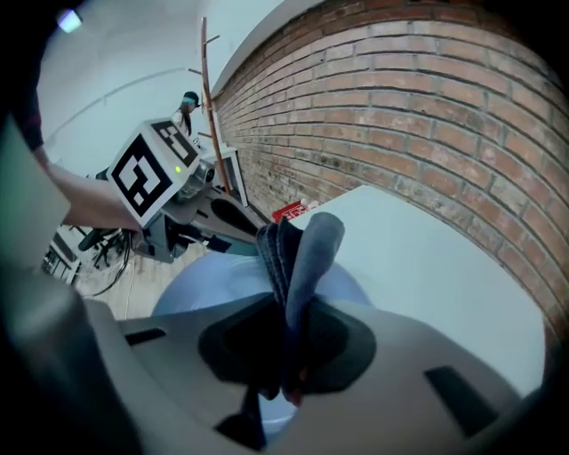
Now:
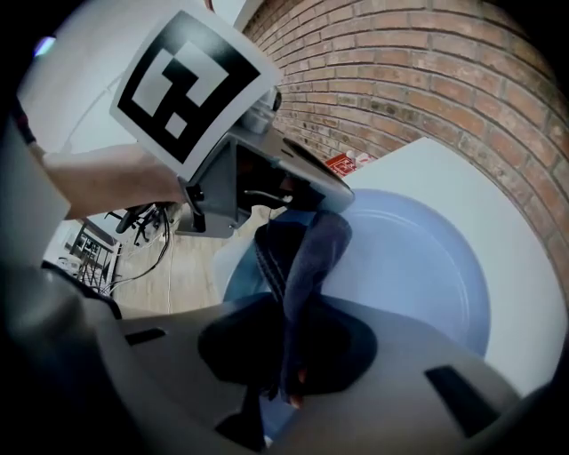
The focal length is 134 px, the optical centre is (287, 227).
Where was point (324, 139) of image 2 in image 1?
[284, 187]
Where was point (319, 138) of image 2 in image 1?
[281, 185]
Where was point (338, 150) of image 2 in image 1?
[296, 197]
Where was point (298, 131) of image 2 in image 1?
[264, 177]
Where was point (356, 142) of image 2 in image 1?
[309, 191]
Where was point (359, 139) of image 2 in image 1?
[312, 188]
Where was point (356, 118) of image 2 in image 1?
[309, 170]
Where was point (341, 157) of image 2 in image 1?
[297, 204]
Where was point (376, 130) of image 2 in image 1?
[325, 181]
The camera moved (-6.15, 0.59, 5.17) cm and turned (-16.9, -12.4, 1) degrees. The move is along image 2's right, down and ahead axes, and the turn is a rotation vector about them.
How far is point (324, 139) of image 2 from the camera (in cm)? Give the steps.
Same point in image 1: (284, 187)
Lens distortion: too large to triangulate
Depth ≈ 68.0 cm
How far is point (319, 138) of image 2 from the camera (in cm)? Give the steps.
Same point in image 1: (281, 185)
Lens distortion: too large to triangulate
Depth ≈ 70.9 cm
